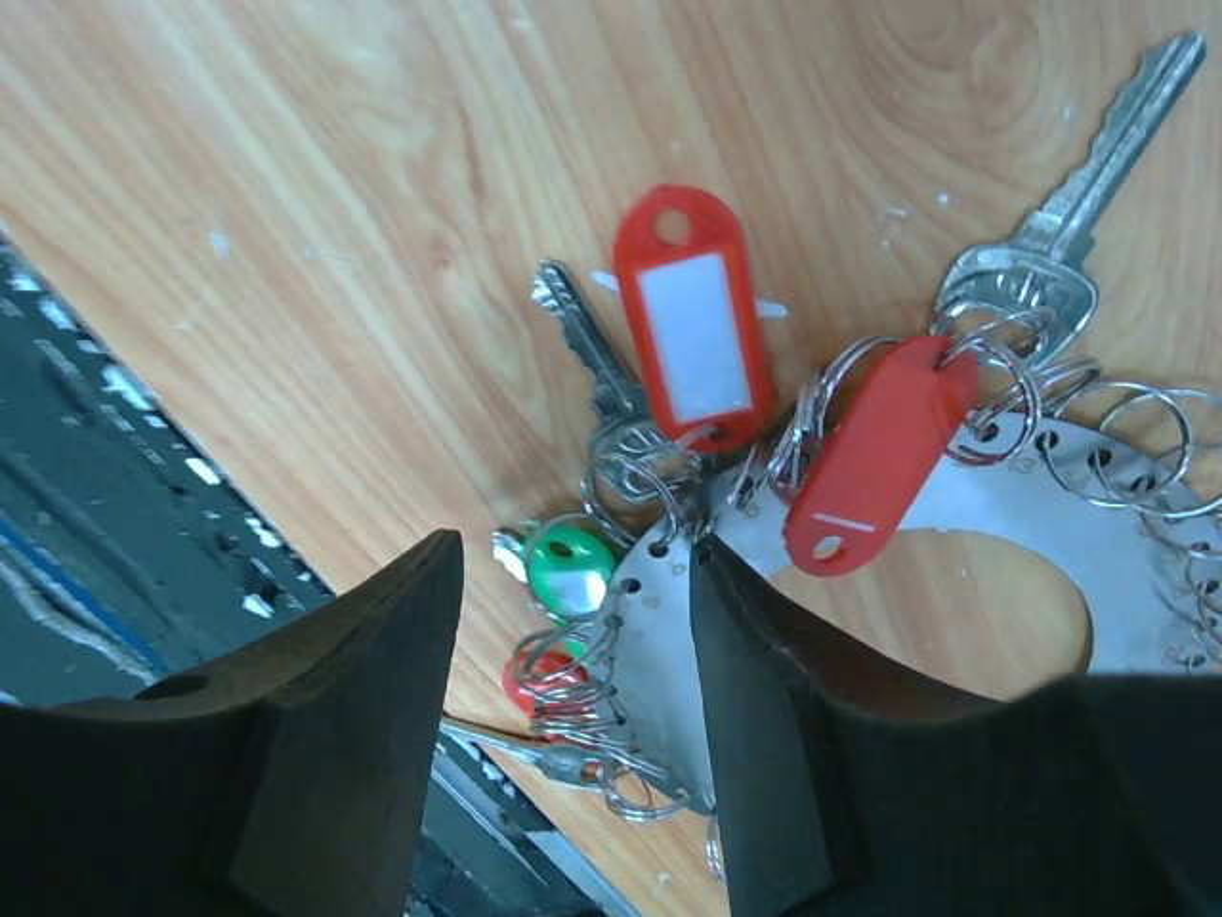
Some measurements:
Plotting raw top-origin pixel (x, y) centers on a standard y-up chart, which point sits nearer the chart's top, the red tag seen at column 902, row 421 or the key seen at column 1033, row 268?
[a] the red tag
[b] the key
a
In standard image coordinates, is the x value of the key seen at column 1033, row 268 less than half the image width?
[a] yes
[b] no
b
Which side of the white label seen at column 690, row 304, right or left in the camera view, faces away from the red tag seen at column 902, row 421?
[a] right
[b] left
b
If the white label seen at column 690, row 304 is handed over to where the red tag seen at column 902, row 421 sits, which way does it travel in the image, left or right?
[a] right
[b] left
a
